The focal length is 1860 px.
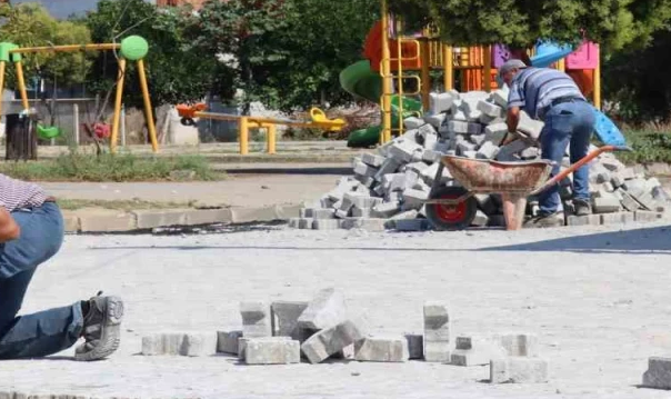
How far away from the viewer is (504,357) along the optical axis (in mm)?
7953

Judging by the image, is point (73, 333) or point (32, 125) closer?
point (73, 333)

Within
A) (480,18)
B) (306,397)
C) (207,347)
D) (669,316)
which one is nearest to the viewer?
(306,397)

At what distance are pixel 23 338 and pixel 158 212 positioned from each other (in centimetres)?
1242

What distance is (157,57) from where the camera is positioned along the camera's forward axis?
5527 centimetres

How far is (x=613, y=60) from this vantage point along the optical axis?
43.2 metres

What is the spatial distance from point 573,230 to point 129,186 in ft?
34.0

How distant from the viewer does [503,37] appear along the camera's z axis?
1113 inches

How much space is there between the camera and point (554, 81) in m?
18.1

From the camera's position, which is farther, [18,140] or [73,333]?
[18,140]

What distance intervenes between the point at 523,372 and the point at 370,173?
41.6ft

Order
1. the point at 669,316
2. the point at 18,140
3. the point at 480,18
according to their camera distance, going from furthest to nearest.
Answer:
the point at 18,140 → the point at 480,18 → the point at 669,316

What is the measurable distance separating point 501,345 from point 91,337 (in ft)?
6.25

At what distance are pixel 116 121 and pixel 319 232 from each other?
71.0ft

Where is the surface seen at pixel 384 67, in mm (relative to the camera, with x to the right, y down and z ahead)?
(869, -2324, 32626)

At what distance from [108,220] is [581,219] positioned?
5.24 m

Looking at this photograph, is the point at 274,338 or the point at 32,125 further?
the point at 32,125

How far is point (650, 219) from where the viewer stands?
18909 mm

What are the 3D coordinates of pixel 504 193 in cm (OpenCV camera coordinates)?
(161, -5, 1767)

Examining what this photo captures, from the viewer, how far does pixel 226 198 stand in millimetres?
24252

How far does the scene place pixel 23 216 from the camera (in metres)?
8.28

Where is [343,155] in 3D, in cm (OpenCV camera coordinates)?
(18, -96, 4028)

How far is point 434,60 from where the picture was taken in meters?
33.3
